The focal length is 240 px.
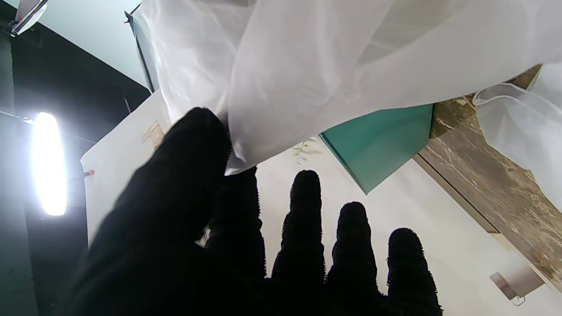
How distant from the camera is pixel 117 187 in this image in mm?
1002

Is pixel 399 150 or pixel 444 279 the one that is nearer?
pixel 399 150

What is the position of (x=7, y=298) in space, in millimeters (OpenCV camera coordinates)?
(-1824, 897, 1533)

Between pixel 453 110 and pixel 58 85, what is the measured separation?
339.7 centimetres

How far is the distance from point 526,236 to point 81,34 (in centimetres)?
346.3

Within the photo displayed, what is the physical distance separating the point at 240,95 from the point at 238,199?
0.05 metres

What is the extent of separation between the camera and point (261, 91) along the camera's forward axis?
0.326 feet

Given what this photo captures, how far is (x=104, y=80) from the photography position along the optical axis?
8.955 feet

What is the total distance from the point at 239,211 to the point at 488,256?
596 mm

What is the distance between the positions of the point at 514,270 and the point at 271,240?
1.753 ft

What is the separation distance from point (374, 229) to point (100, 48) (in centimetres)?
321.6

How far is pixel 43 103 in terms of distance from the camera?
2.34 m

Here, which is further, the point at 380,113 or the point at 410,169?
the point at 410,169

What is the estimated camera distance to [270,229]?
27.46 inches

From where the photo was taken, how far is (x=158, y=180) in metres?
0.06

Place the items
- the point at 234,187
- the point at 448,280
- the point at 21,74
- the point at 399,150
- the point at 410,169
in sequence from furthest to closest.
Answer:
the point at 21,74
the point at 410,169
the point at 448,280
the point at 399,150
the point at 234,187

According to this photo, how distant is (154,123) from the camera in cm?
103.5

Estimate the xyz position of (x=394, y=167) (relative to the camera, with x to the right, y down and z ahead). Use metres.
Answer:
(0.191, 0.010, 0.417)

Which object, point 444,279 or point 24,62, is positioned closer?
point 444,279

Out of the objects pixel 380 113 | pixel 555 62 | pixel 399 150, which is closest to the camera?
pixel 555 62

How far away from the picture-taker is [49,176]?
5.876 feet

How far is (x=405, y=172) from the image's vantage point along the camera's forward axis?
0.60 m

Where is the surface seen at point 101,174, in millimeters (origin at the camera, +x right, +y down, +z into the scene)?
(-853, 58, 1107)
